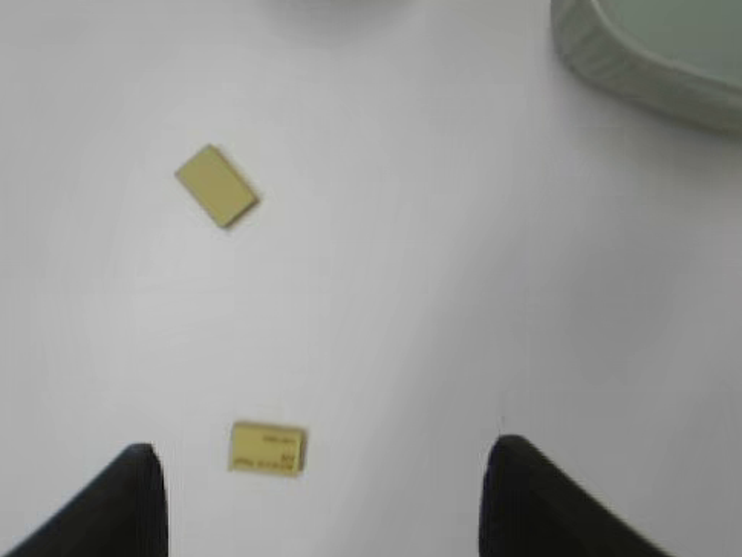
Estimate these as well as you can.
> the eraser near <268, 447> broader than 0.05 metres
No.
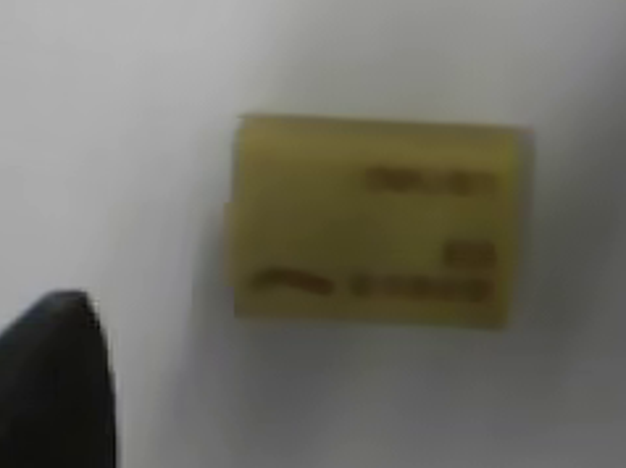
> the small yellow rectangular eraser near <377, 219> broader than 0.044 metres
No.
